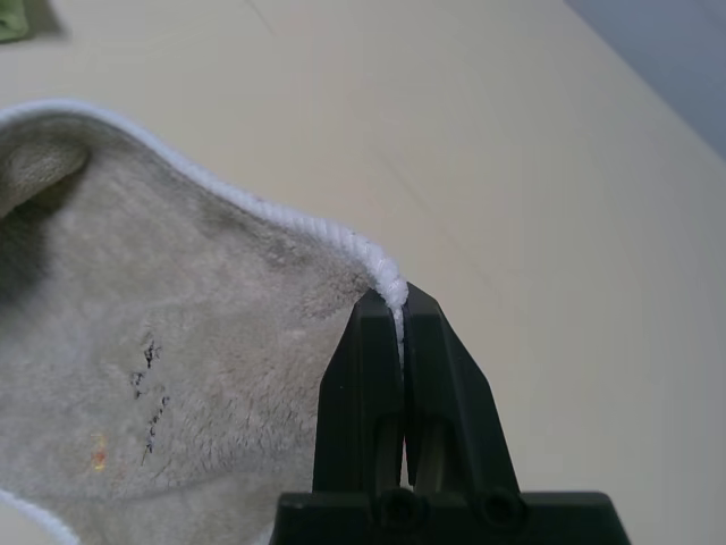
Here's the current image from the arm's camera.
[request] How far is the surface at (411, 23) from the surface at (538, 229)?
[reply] ~26.1 centimetres
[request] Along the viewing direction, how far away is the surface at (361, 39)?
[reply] ~42.9 centimetres
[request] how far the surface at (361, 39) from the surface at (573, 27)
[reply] ~41.5 centimetres
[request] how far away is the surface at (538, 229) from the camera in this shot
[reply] ~42.9 centimetres
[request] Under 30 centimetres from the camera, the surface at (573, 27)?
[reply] No
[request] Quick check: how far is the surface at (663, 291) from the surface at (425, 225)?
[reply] ~28.3 centimetres
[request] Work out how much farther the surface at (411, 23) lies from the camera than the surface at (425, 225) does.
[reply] ~10.7 centimetres
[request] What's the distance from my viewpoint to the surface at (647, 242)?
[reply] ~48.7 centimetres
